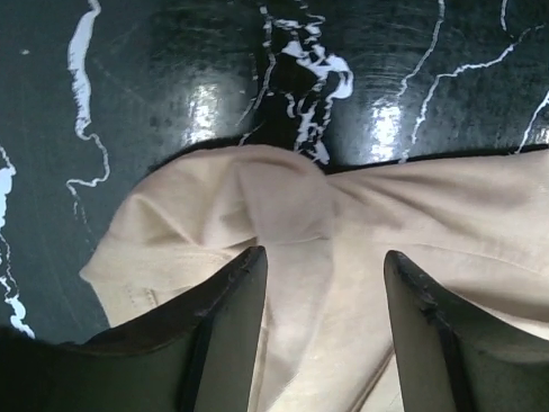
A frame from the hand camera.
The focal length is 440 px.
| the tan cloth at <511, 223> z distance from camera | 19.8 cm |
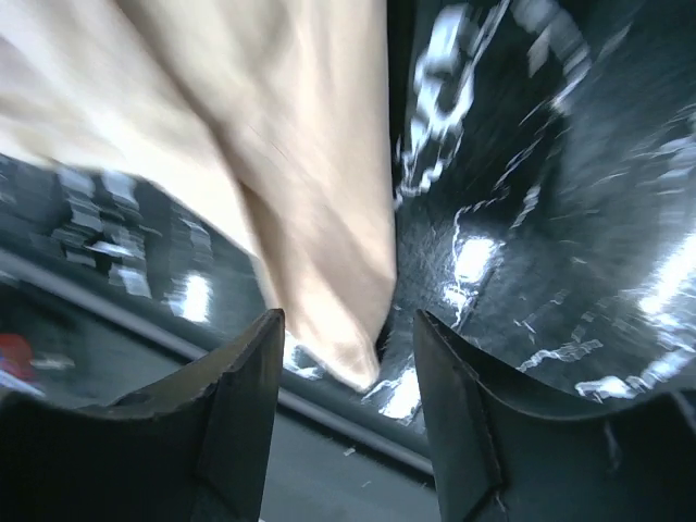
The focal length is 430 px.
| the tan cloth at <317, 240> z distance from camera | 21.3 cm |
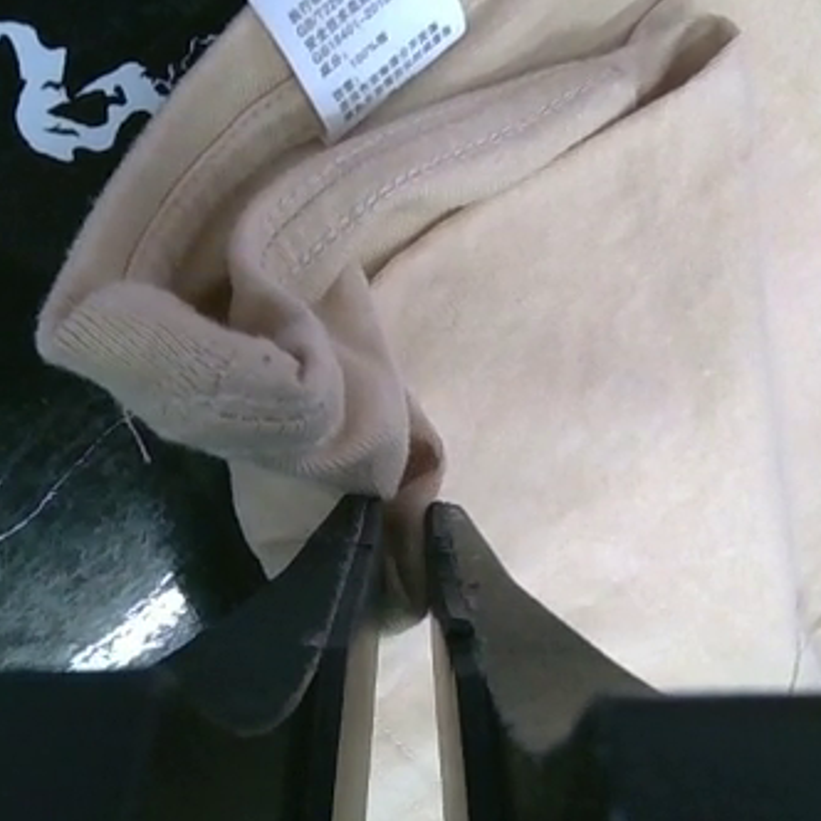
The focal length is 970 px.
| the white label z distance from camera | 14.8 cm |
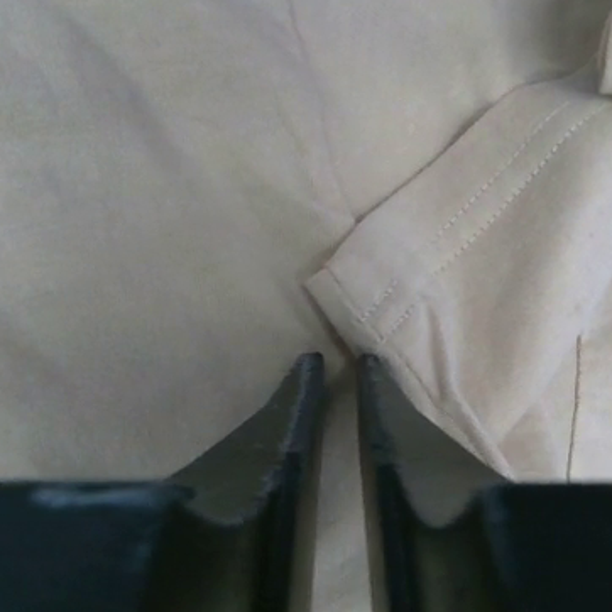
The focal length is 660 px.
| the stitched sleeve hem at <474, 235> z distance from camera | 16.7 cm |
